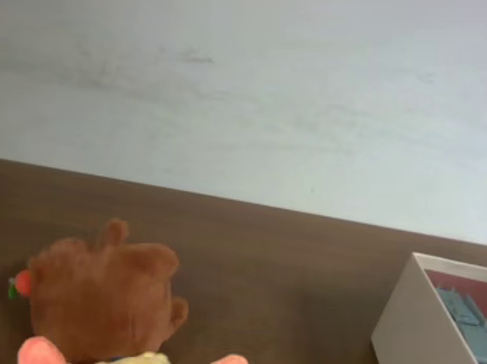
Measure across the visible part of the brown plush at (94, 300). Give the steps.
Real span ≈ 10.2 cm
Edges: (33, 324), (176, 269)
Span in pixels = √((176 − 33)² + (324 − 269)²) = 153 px
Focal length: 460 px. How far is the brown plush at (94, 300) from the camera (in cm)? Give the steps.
Depth = focal length × real span / span in pixels = 460 × 10.2 / 153 = 30.7 cm
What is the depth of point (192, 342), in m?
0.37
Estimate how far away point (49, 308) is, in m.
0.30
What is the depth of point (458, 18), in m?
0.51
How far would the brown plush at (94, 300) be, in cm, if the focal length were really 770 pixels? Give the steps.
Depth = focal length × real span / span in pixels = 770 × 10.2 / 153 = 51.3 cm
